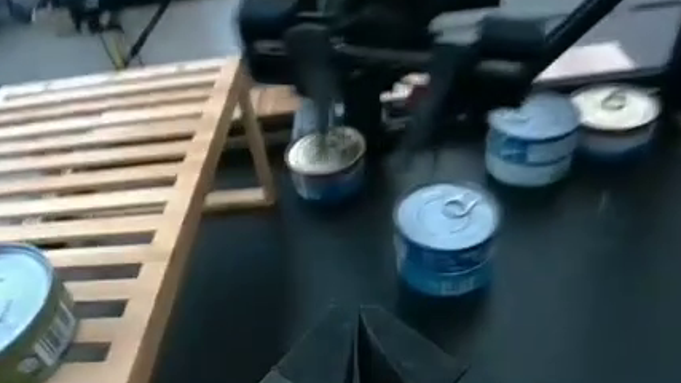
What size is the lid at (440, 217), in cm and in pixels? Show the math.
Actual size ≈ 8.5 cm
Endpoints: (396, 217), (499, 217)
Size in pixels = 499 − 396 = 103 px
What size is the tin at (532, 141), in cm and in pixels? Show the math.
Actual size ≈ 9.7 cm
Endpoints: (532, 94), (532, 185)
Size in pixels = 185 − 94 = 91 px
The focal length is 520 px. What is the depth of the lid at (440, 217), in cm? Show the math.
Depth = focal length × actual size ÷ size in pixels = 520 × 8.5 ÷ 103 = 42.9 cm
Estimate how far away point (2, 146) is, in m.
0.43
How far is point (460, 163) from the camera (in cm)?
57.6
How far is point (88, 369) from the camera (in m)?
0.25
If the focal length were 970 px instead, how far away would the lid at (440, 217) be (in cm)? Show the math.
Depth = focal length × actual size ÷ size in pixels = 970 × 8.5 ÷ 103 = 80.0 cm
